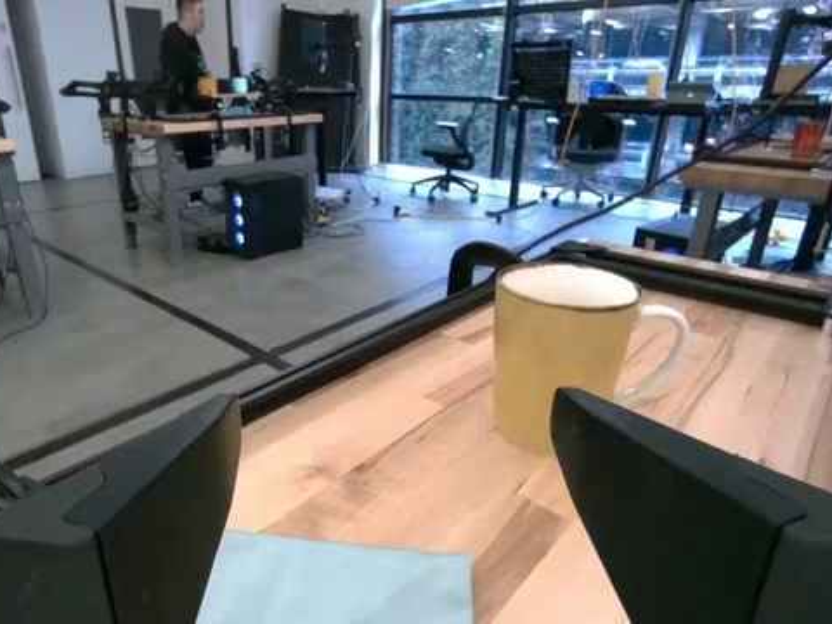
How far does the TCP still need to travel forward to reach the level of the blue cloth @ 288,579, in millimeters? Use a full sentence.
Only counting the approach direction, the blue cloth @ 288,579 is forward of the fingertip plane by 133 millimeters.
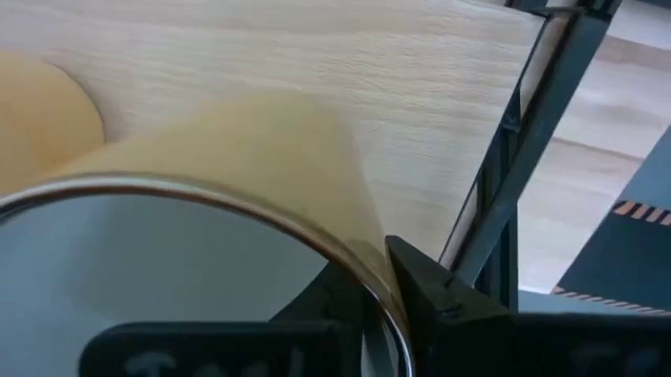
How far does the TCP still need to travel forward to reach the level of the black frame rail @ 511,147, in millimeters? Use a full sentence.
Only counting the approach direction, the black frame rail @ 511,147 is forward of the fingertip plane by 47 millimeters.
